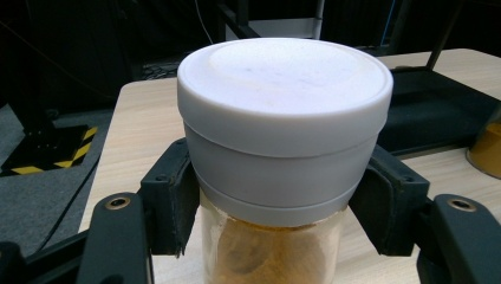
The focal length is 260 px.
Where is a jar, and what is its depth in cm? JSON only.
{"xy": [284, 97], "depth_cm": 5.5}
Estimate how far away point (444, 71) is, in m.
0.51
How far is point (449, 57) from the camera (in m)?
0.58
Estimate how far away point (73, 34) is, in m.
1.32
